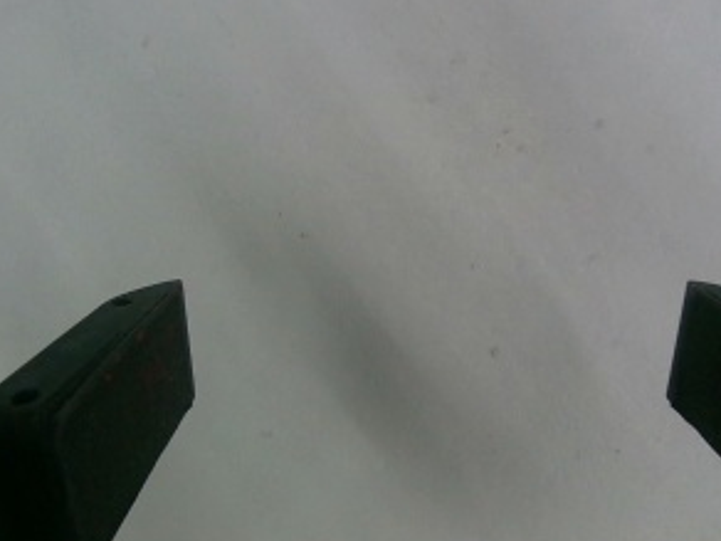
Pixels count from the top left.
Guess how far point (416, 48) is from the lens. 14.0 centimeters
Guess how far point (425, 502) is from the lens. 14.6 centimeters
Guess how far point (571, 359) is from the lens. 14.1 centimeters
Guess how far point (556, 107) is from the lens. 13.8 centimeters
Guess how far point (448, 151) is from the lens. 14.1 centimeters
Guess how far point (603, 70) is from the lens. 13.6 centimeters
